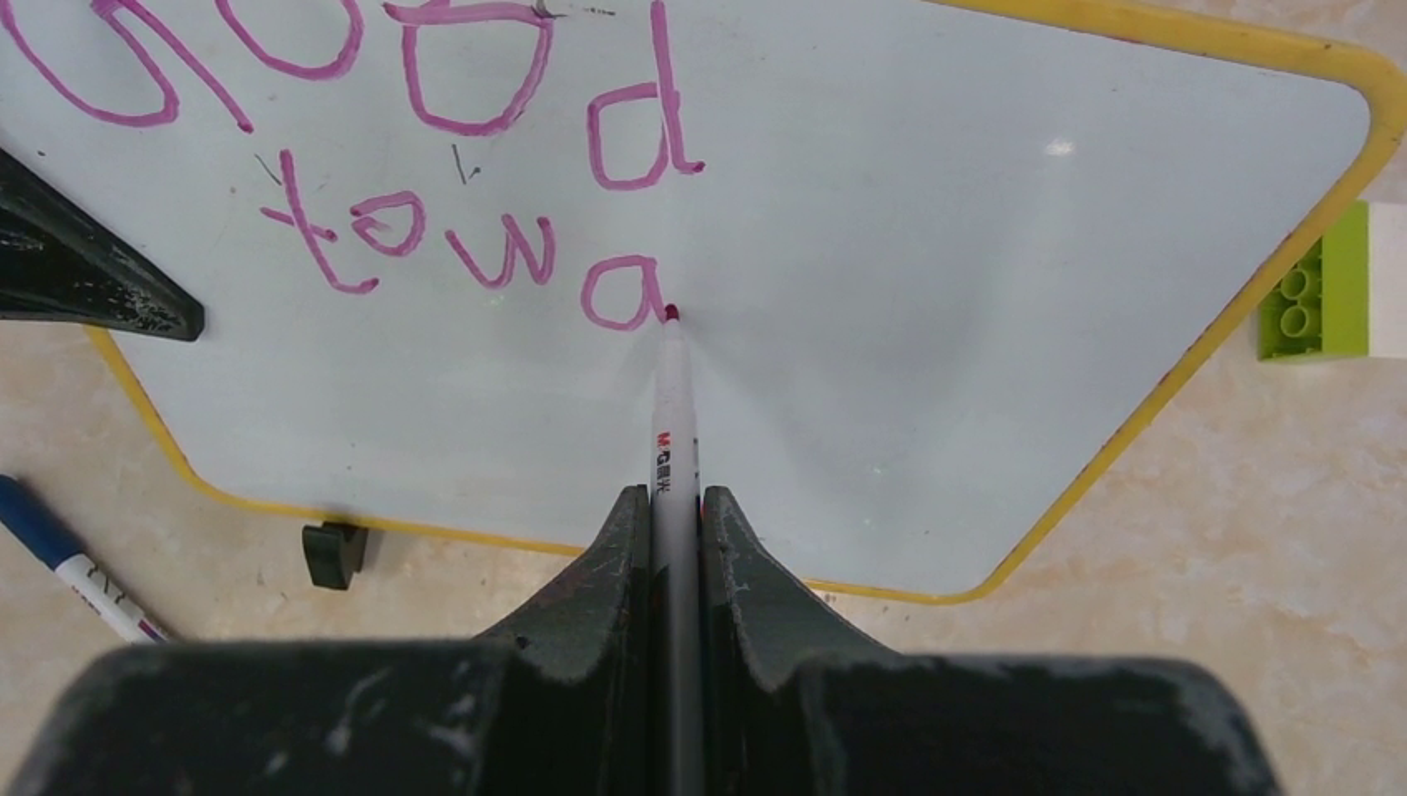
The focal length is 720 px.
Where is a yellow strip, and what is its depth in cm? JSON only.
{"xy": [1346, 62], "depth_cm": 13.0}
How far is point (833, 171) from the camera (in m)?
0.153
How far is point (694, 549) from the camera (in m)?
0.113
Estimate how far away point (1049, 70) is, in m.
0.134
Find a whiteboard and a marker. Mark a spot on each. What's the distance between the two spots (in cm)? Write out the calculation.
Whiteboard: pixel (949, 206), depth ≈ 15.6 cm
Marker: pixel (27, 518), depth ≈ 27.1 cm
Difference across the image ≈ 32.4 cm
Depth difference = 27.1 − 15.6 = 11.5 cm
Straight-line distance = √(difference across the image² + depth difference²) = √(32.4² + 11.5²) = 34.4 cm
